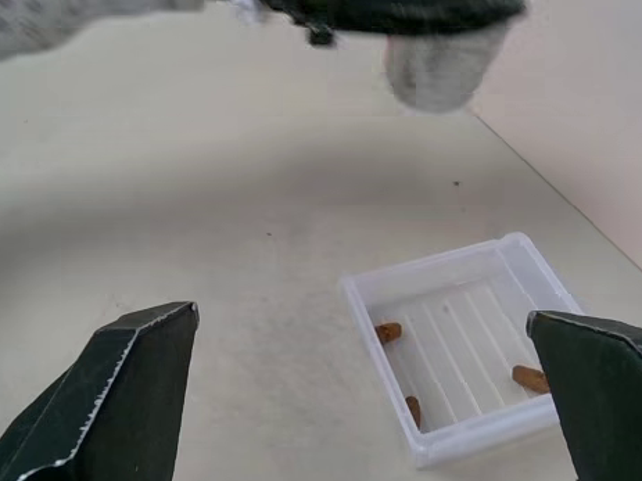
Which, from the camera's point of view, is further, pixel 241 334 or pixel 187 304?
pixel 241 334

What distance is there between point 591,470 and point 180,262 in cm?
28.0

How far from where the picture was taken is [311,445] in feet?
0.844

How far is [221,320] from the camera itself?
303mm

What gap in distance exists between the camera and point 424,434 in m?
0.248

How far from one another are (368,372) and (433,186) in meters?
0.147

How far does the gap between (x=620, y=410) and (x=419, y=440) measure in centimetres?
18.2

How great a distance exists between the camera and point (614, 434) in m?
0.076

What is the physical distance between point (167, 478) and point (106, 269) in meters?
0.266

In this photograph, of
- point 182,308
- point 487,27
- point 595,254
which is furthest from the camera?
point 595,254

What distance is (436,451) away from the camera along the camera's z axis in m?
0.252

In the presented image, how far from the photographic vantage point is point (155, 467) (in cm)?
7.7

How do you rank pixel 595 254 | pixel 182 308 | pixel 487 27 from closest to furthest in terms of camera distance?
pixel 182 308 → pixel 487 27 → pixel 595 254

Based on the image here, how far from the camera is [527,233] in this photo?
13.51 inches

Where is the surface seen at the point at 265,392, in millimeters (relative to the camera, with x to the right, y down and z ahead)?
(-28, 77, 275)

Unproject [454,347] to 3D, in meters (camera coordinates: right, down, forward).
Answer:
(0.071, 0.057, 0.289)

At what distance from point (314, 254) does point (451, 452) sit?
0.140 metres

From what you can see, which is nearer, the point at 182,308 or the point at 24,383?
the point at 182,308

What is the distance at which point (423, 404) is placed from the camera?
267 mm

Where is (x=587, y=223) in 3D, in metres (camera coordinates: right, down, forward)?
(0.168, -0.010, 0.347)

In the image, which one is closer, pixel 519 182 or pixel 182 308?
pixel 182 308

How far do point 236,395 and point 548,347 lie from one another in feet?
0.666

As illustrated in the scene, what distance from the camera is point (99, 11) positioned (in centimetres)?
24.4
